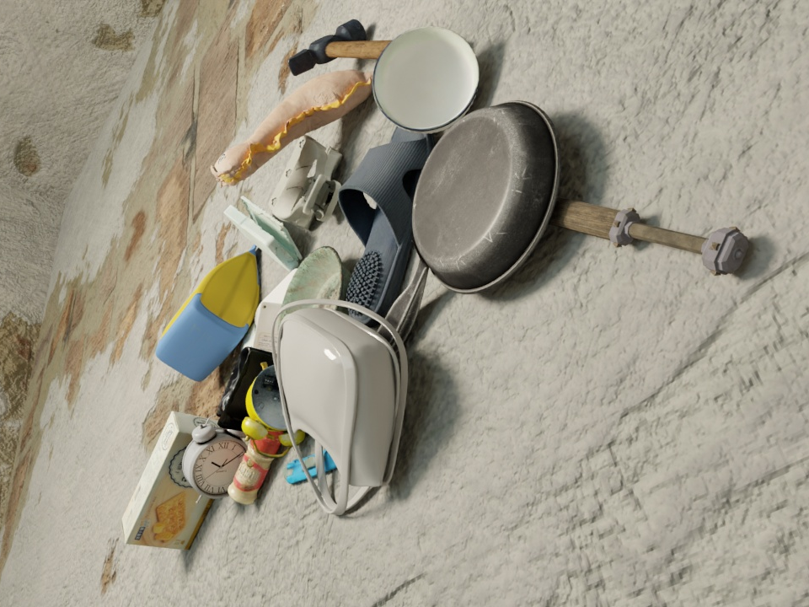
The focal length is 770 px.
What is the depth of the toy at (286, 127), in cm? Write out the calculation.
Edges: (211, 174), (369, 74)
Physical size ≈ 25.8 cm
Size in pixels = sqrt((369 - 211)^2 + (174 - 74)^2) = 187 px
Distance = focal length * physical size / size in pixels = 770 * 25.8 / 187 = 106.2 cm
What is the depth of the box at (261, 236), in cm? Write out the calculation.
Edges: (229, 205), (296, 268)
Physical size ≈ 14.2 cm
Size in pixels = sqrt((296 - 229)^2 + (268 - 205)^2) = 92 px
Distance = focal length * physical size / size in pixels = 770 * 14.2 / 92 = 118.8 cm
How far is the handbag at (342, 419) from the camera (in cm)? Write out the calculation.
Edges: (337, 299), (337, 516)
Physical size ≈ 23.6 cm
Size in pixels = 516 - 299 = 217 px
Distance = focal length * physical size / size in pixels = 770 * 23.6 / 217 = 83.7 cm
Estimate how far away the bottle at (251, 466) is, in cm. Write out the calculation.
Edges: (268, 436), (239, 504)
Physical size ≈ 9.7 cm
Size in pixels = sqrt((268 - 239)^2 + (504 - 436)^2) = 74 px
Distance = focal length * physical size / size in pixels = 770 * 9.7 / 74 = 100.9 cm
